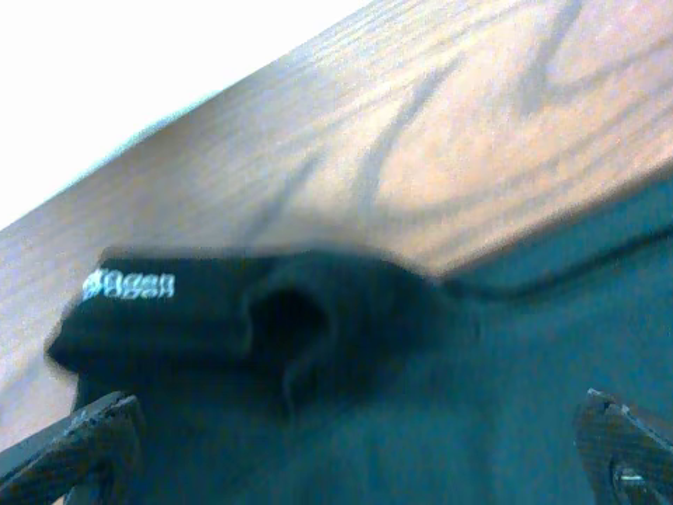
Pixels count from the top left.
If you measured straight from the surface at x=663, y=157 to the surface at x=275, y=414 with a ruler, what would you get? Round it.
approx. 22 cm

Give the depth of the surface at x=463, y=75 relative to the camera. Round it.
approx. 23 cm

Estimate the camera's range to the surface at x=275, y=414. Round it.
approx. 19 cm

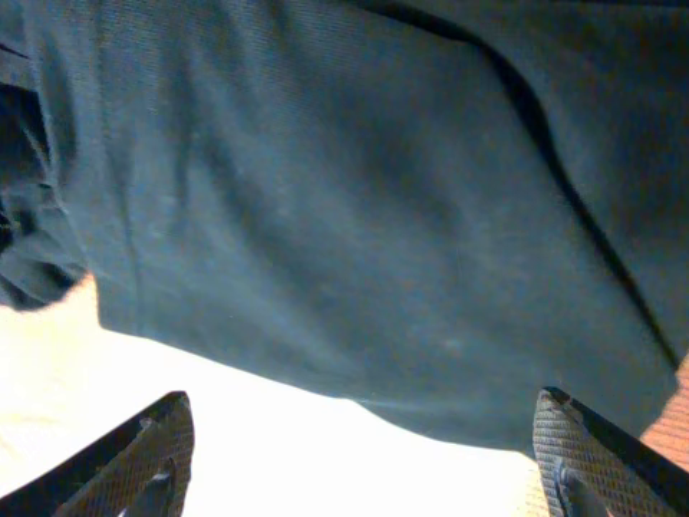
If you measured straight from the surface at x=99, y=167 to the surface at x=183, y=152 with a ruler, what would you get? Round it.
approx. 3 cm

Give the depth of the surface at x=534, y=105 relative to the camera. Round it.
approx. 14 cm

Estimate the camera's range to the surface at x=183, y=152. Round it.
approx. 16 cm

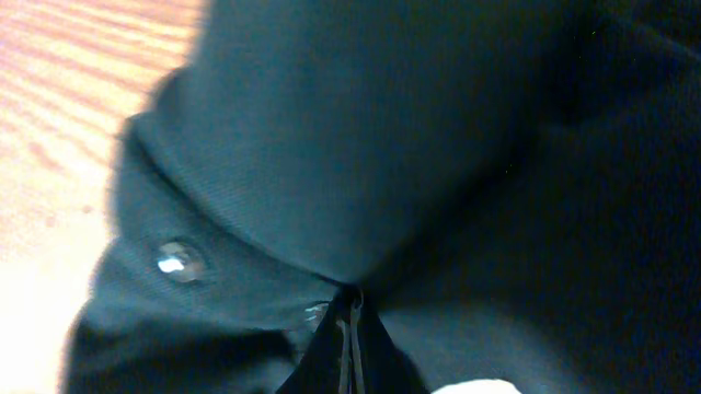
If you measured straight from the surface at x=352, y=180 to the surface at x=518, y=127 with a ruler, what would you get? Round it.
approx. 6 cm

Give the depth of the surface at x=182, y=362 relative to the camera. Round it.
approx. 16 cm

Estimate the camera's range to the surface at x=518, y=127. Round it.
approx. 12 cm

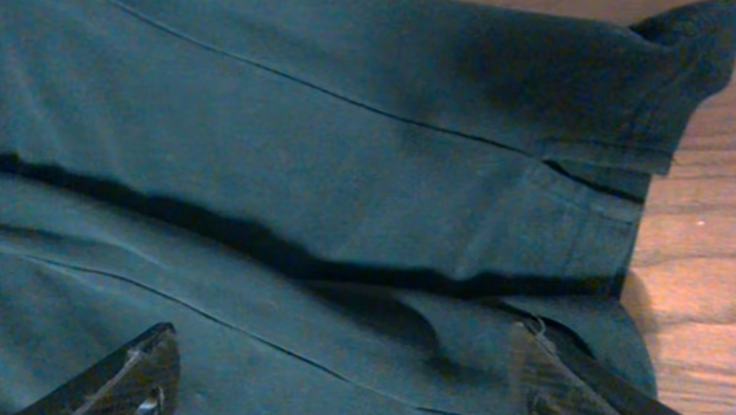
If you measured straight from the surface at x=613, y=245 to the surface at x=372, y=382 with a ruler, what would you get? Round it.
approx. 11 cm

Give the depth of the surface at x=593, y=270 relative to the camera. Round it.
approx. 18 cm

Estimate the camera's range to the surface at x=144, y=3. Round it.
approx. 21 cm

